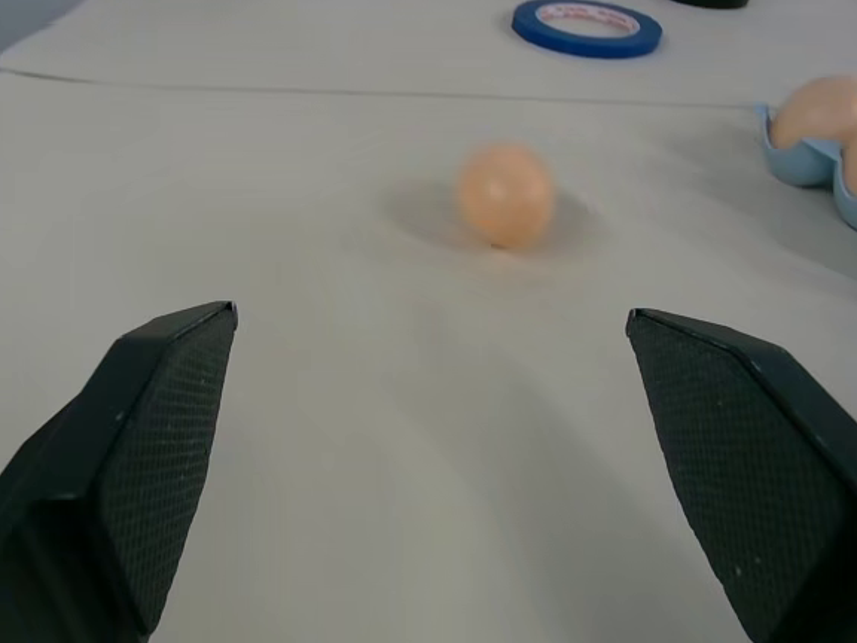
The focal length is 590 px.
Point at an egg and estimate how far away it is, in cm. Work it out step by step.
Position in the image: (506, 195)
Opposite edges: (505, 145), (505, 247)
Span in pixels = 247 - 145 = 102 px
Real span ~ 3.9 cm
Distance = focal length * real span / span in pixels = 590 * 3.9 / 102 = 22.6 cm
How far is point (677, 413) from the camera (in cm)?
8.6
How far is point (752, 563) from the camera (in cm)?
6.9
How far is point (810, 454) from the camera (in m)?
0.06
